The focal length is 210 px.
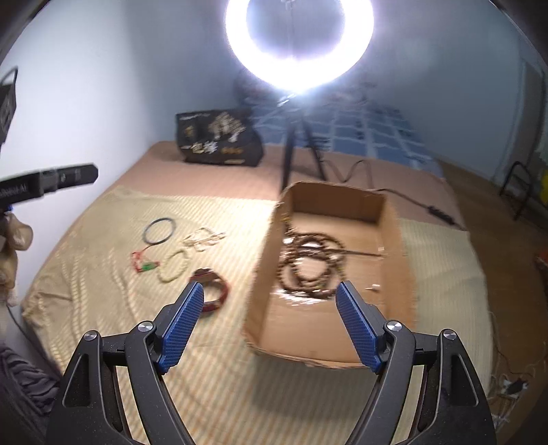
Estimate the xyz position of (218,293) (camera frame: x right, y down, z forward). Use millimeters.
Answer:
(-70, 89, 272)

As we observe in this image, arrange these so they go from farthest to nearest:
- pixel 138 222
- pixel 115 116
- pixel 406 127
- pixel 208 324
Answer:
pixel 406 127 > pixel 115 116 > pixel 138 222 > pixel 208 324

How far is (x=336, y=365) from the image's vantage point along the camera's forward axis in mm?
146

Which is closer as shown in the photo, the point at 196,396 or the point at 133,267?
the point at 196,396

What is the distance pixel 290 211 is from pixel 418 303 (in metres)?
0.25

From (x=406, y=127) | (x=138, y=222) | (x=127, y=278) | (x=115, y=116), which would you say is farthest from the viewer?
(x=406, y=127)

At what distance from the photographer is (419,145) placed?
656mm

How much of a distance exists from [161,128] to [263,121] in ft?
1.38

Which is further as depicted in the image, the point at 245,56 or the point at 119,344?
the point at 245,56

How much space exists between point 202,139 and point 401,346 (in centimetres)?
55.8

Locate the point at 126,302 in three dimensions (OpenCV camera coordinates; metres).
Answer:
(-0.224, 0.117, 0.259)

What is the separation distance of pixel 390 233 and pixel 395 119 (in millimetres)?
1006

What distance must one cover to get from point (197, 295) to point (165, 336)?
36 millimetres

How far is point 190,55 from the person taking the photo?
0.64 meters

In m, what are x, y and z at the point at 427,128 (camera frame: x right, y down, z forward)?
(1.190, -0.748, 1.121)

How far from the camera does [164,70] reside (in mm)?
562

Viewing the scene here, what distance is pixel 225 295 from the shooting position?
260mm

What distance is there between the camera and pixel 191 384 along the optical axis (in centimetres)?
18.3

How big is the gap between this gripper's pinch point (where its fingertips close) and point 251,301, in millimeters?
86

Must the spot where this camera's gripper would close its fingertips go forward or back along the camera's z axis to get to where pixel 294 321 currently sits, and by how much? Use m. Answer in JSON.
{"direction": "forward", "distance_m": 0.102}

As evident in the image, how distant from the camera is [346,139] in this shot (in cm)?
65.6

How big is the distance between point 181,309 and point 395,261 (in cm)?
26.3

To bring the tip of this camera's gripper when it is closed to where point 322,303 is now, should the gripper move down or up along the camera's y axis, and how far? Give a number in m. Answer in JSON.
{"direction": "down", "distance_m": 0.058}

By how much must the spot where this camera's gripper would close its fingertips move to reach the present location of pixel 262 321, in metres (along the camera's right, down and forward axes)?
(-0.009, 0.073, 0.099)

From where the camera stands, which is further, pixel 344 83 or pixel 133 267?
pixel 344 83

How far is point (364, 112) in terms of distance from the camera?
3.083 ft

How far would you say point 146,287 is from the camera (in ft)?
0.91
